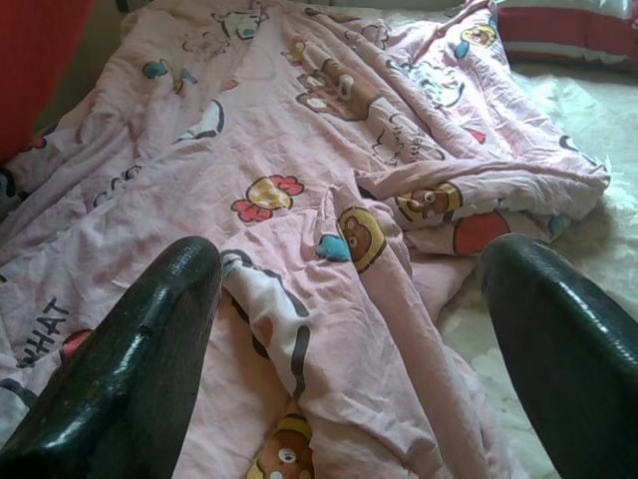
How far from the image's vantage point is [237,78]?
743mm

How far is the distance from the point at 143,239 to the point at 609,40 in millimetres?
1028

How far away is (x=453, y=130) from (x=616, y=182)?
0.914ft

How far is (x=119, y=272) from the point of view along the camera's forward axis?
0.45 m

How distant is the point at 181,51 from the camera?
2.747 feet

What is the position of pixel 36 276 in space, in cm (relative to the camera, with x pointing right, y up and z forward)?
(-29.0, -3.8, 40.9)

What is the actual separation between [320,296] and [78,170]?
1.383 feet

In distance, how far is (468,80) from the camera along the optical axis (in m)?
0.84

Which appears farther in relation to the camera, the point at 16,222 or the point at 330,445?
the point at 16,222

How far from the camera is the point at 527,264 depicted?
83 millimetres

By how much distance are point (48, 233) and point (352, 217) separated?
36.8 centimetres

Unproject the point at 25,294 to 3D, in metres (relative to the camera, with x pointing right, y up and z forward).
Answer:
(-0.292, -0.054, 0.397)

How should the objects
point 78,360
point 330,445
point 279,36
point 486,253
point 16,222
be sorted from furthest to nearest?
1. point 279,36
2. point 16,222
3. point 330,445
4. point 486,253
5. point 78,360

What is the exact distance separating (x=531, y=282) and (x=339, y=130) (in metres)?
0.65

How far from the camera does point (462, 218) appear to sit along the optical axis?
477 mm

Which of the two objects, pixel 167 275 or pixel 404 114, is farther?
pixel 404 114

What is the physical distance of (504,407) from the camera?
15.41 inches

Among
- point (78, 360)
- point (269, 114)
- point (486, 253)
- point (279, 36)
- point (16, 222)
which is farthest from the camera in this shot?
point (279, 36)

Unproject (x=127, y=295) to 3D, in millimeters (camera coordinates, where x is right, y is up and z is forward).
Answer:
(-35, -10, 71)

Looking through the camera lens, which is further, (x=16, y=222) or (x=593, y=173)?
(x=593, y=173)

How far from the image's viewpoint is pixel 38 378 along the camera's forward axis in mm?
359

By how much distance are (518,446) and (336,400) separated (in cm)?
19.9

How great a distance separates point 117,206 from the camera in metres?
0.47
